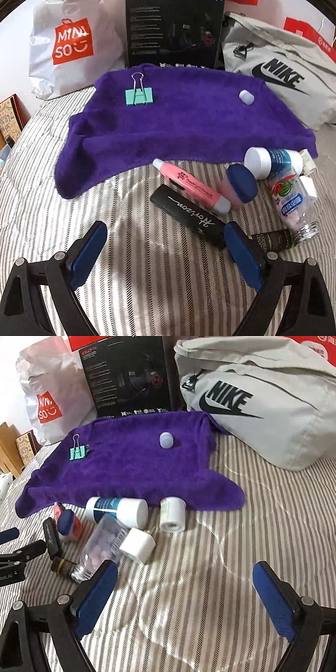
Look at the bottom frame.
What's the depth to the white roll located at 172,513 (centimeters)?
Maybe 19.5 centimeters.
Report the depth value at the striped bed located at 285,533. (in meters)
The camera is 0.180 meters from the striped bed located at 285,533.
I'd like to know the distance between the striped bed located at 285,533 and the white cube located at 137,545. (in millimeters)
I get 169 millimeters.
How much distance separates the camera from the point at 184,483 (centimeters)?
Roughly 20.2 centimeters.
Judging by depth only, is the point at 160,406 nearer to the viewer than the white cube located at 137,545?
Nope
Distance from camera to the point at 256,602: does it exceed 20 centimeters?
Nope
